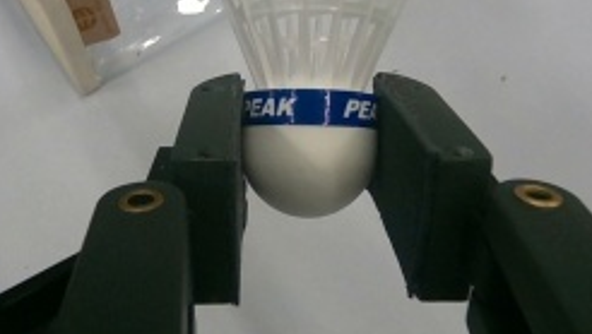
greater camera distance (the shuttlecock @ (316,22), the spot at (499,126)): The spot at (499,126)
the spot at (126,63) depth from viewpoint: 26.1 centimetres
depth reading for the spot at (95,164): 24.2 centimetres
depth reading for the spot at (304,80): 9.5 centimetres
